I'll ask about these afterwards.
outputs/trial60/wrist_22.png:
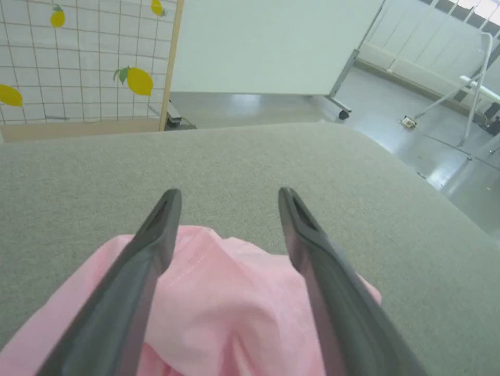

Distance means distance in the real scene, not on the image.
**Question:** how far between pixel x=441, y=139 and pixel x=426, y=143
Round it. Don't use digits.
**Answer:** twelve inches

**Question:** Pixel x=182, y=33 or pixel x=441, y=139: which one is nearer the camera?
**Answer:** pixel x=182, y=33

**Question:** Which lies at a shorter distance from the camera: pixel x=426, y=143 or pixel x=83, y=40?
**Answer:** pixel x=83, y=40

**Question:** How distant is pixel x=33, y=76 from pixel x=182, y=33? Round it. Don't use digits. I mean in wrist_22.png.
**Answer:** twenty inches

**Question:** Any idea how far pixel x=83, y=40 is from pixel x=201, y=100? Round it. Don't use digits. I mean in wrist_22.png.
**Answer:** twenty-five inches

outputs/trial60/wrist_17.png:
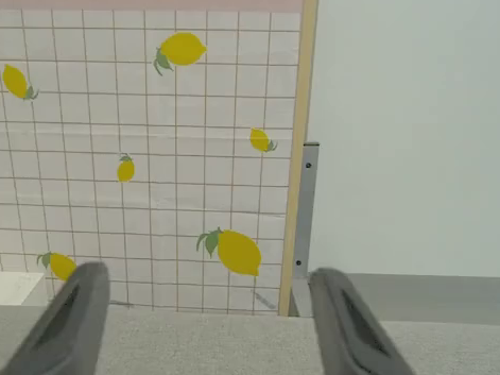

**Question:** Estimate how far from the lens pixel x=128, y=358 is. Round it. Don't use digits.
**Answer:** fifteen inches

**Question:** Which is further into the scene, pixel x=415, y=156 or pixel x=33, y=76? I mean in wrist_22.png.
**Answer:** pixel x=415, y=156

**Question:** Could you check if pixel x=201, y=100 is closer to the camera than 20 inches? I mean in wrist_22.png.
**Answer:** no

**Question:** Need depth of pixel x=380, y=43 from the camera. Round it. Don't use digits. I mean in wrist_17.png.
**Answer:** forty inches

